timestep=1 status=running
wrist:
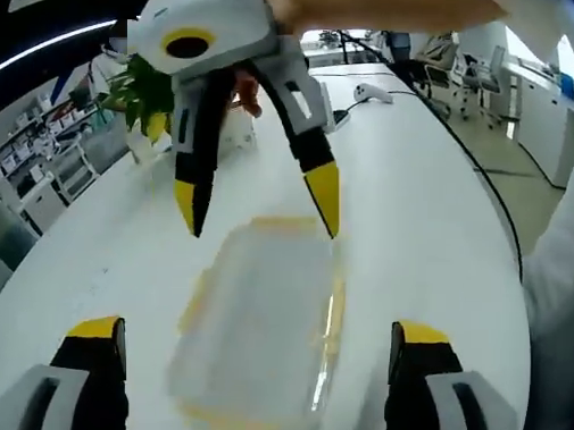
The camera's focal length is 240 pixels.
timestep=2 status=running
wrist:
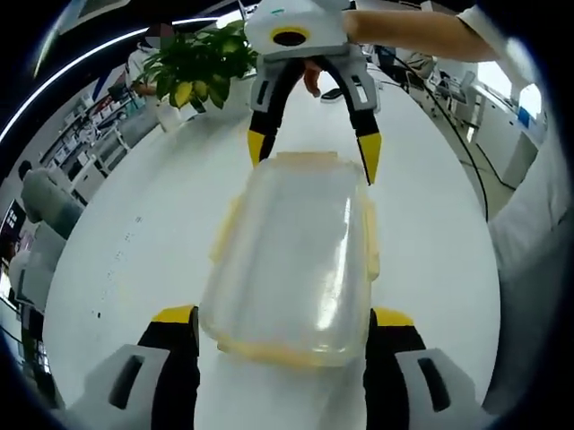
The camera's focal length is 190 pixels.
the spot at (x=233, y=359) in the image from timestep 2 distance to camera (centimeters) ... 14.3
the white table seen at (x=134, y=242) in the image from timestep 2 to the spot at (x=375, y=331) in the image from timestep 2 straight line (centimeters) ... 36.8
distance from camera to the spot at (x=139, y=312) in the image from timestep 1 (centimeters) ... 25.3
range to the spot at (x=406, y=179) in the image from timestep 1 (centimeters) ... 34.6
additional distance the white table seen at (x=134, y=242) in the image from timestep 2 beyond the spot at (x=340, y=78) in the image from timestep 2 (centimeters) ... 14.3
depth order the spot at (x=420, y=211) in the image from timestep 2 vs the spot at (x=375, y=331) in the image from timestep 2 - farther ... spot at (x=420, y=211) in the image from timestep 2
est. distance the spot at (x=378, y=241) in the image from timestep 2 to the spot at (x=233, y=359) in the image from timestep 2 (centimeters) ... 19.5
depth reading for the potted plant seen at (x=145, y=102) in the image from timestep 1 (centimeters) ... 37.2
